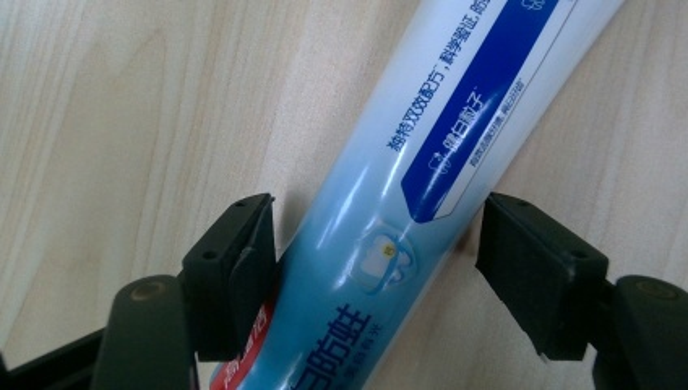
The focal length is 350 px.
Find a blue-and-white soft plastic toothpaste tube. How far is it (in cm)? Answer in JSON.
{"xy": [489, 54], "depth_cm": 8.7}
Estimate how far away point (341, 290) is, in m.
0.081
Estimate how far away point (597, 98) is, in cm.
11.0
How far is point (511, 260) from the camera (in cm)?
8.1
